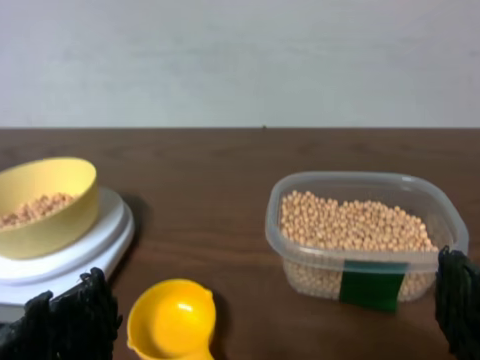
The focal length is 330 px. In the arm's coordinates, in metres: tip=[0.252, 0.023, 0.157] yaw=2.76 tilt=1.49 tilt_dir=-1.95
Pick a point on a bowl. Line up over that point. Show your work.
Bowl: at (28, 204)
Going straight down, the gripper lands: below the picture
Offset right in the picture ≈ -0.252 m
Offset up in the picture ≈ 0.215 m
Picture right, in the arm's axes = (cos(yaw), sin(yaw)) = (cos(2.76), sin(2.76)) = (-0.928, 0.372)
Picture up, in the arm's axes = (-sin(yaw), cos(yaw)) = (-0.372, -0.928)
Move = offset right × picture right + offset up × picture up = -0.252 × (-0.928, 0.372) + 0.215 × (-0.372, -0.928) = (0.154, -0.293) m
New position = tip + move = (0.252, 0.023) + (0.154, -0.293) = (0.406, -0.270) m
Distance to move = √(0.154² + (-0.293)²) = 0.331 m
Lined up to begin with (within 0.02 m)? 0.331 ≥ 0.02, so no
